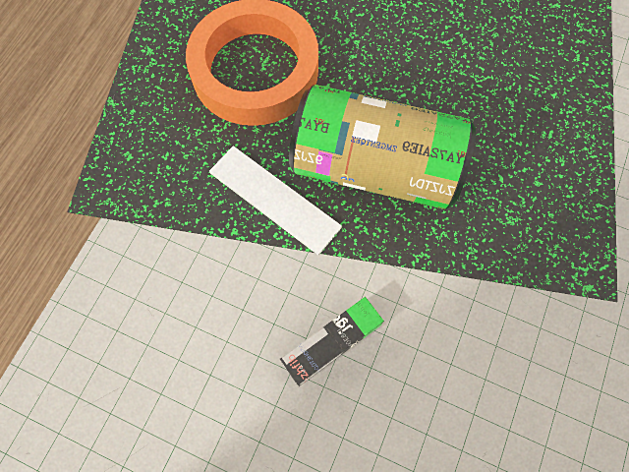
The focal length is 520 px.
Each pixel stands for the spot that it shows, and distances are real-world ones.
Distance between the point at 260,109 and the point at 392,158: 11.8cm
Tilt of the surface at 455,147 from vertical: 80°
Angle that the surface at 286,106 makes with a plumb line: 0°
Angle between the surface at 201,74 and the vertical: 90°
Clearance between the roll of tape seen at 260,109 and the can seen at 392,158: 1.4cm
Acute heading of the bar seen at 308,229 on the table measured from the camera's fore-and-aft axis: 52°
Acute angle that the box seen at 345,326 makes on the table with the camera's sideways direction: 36°
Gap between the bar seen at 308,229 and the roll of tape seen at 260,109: 2.2cm
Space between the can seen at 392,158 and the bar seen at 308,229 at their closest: 1.3cm
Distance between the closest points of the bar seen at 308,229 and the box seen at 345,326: 4.7cm
